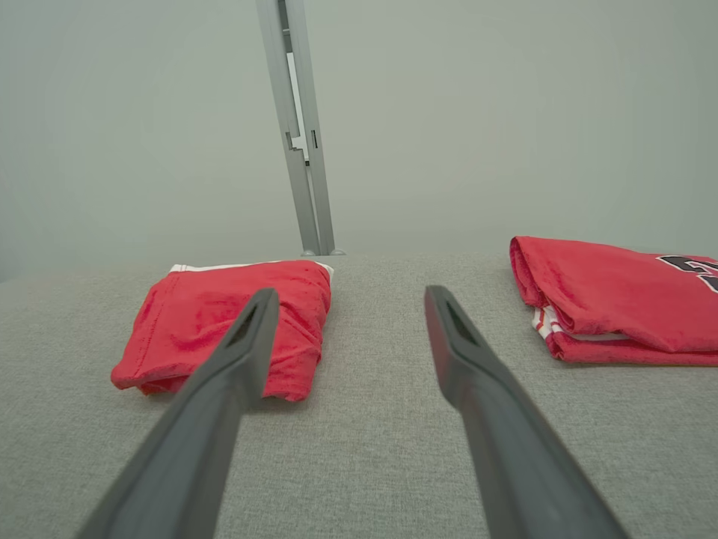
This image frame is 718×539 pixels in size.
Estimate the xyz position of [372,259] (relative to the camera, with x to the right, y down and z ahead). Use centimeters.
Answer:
(1.8, -1.3, 49.5)

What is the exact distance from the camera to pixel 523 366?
288mm

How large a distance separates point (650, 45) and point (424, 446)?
0.761 meters

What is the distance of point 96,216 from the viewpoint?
0.883 meters

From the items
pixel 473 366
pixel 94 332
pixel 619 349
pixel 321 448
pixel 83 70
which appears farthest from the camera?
pixel 83 70

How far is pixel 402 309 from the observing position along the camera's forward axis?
0.368 m

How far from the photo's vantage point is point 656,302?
0.308 meters

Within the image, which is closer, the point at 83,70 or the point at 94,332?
the point at 94,332

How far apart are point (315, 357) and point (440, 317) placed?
21.4 centimetres

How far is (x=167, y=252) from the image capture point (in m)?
0.907

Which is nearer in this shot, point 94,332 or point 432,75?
point 94,332

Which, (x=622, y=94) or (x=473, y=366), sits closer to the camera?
(x=473, y=366)

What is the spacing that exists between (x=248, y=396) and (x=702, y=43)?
0.890 metres

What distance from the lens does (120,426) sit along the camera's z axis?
0.871 ft

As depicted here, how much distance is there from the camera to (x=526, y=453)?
63 millimetres

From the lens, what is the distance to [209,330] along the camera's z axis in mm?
286

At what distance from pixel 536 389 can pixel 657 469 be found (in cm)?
7.7

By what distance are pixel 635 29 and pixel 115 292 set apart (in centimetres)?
89.9

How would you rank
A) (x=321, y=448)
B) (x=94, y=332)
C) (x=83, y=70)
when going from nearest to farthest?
(x=321, y=448)
(x=94, y=332)
(x=83, y=70)

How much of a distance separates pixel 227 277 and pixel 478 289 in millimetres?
254

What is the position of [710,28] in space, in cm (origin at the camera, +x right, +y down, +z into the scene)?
(57.7, -39.5, 59.4)

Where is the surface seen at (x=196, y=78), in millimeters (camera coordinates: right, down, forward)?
(-325, -381, 712)

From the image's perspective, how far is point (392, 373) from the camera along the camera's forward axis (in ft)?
0.953
